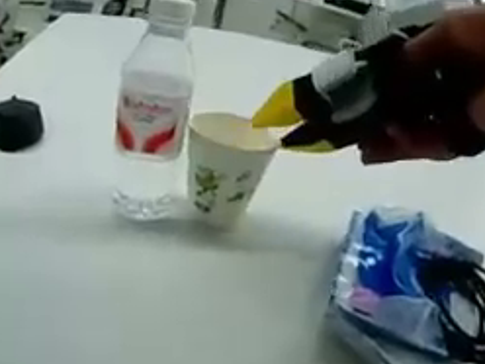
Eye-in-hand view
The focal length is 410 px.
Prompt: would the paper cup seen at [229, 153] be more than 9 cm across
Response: nope

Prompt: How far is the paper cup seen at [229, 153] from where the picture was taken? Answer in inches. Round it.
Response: Roughly 12 in.

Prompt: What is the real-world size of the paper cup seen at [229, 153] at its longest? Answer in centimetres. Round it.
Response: It's about 9 cm long.

